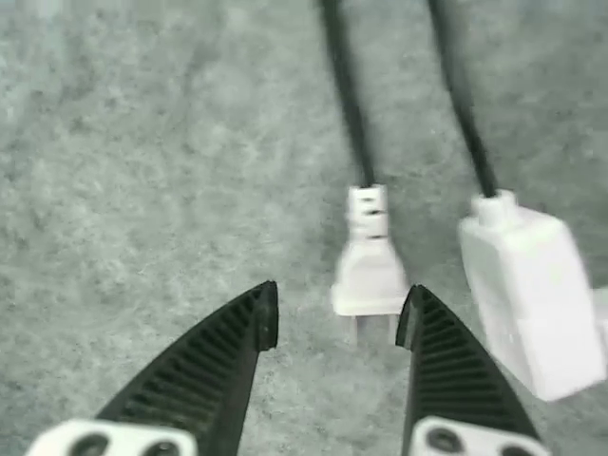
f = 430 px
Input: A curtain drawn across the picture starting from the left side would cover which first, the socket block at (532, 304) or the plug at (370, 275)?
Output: the plug
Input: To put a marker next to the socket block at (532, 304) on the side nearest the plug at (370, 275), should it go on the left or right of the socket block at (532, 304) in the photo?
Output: left
